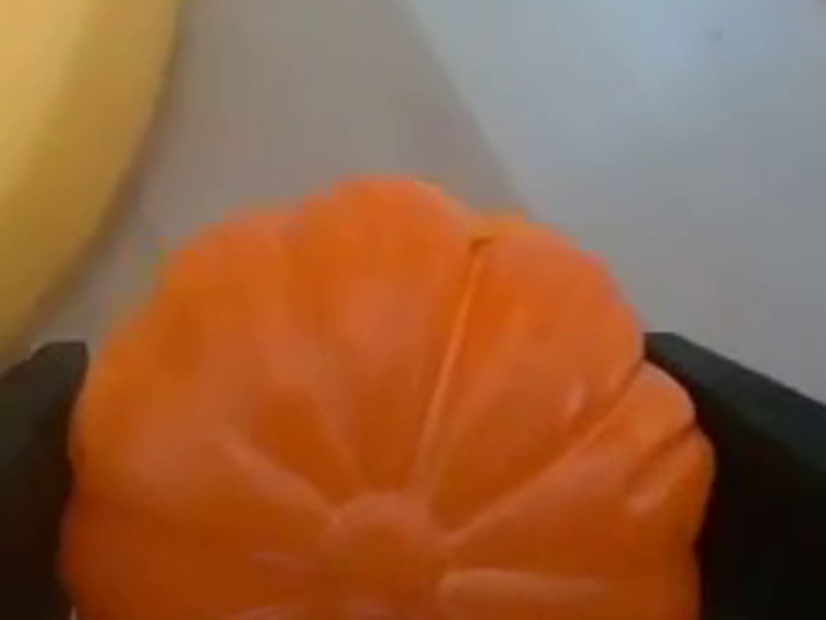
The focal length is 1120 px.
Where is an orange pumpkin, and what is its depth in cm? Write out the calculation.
Location: (399, 460)
Edges: (77, 465), (699, 514)
Apparent span = √((699 − 77)² + (514 − 465)²) = 624 px
True span ≈ 4.9 cm
Depth = focal length × true span / apparent span = 1120 × 4.9 / 624 = 8.8 cm
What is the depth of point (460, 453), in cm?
8.5
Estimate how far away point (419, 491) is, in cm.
8.5
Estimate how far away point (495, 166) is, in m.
0.141
